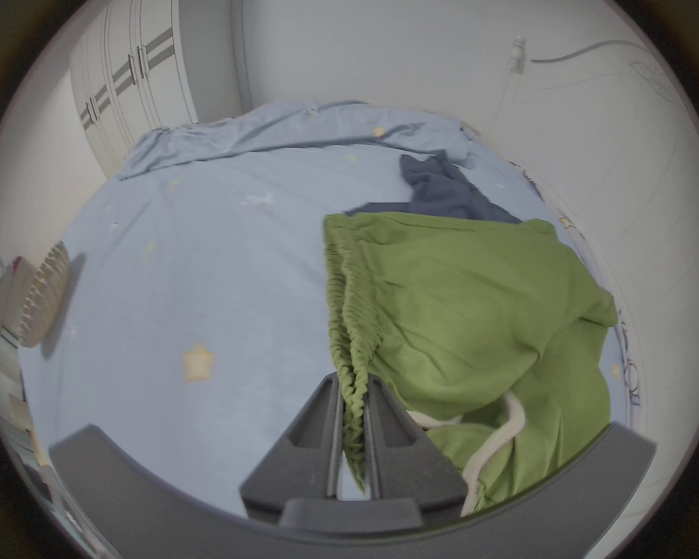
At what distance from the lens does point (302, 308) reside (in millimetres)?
175

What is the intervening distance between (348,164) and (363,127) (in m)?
0.167

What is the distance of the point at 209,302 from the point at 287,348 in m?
0.102

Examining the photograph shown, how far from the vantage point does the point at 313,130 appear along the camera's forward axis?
383mm

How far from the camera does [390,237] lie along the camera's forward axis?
196 millimetres

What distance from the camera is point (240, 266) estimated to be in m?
0.197

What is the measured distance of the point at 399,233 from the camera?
0.645ft

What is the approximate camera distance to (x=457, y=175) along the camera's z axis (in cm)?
30.7

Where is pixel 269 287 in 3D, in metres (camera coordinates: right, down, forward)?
(-0.081, 0.008, 0.185)

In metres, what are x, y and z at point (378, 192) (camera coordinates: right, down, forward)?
(0.047, -0.141, 0.288)

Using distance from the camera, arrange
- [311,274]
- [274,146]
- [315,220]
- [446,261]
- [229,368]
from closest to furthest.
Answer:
[229,368] < [446,261] < [311,274] < [315,220] < [274,146]

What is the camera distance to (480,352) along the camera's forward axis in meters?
0.126

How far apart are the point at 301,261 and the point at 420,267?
0.408ft

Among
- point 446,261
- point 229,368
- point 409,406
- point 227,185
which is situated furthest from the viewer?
point 227,185

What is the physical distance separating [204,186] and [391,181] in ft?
1.204

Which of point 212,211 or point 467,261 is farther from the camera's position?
point 212,211

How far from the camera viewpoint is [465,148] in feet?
1.256

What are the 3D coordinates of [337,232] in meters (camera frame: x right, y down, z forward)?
(-0.011, -0.045, 0.177)

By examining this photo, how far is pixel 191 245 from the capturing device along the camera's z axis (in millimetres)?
211

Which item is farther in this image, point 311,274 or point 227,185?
point 227,185

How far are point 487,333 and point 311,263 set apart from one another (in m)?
0.183

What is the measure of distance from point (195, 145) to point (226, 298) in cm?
58.3
